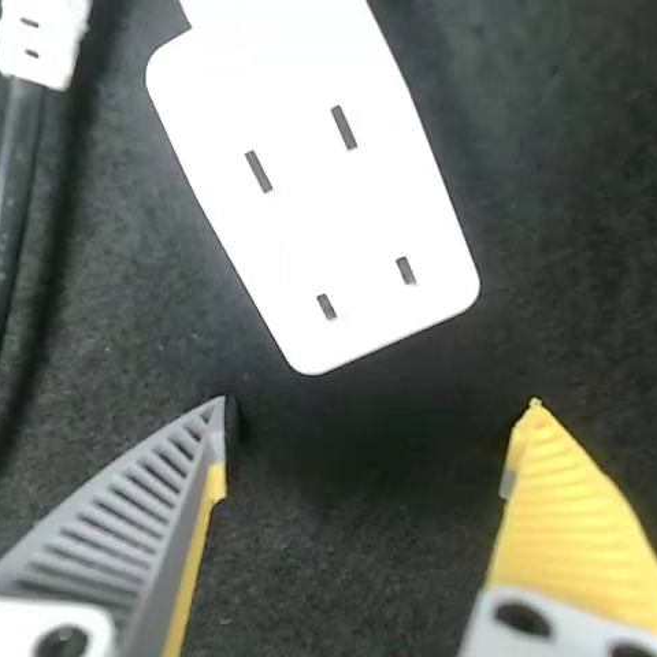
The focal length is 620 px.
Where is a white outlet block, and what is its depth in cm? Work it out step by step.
Location: (314, 190)
Edges: (203, 210), (416, 113)
Apparent size = √((416 - 203)² + (210 - 113)²) = 234 px
Actual size ≈ 3.0 cm
Distance from the camera = focal length × actual size / apparent size = 620 × 3.0 / 234 = 7.9 cm
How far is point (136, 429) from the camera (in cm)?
11.7
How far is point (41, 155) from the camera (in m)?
0.098
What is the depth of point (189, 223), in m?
0.102
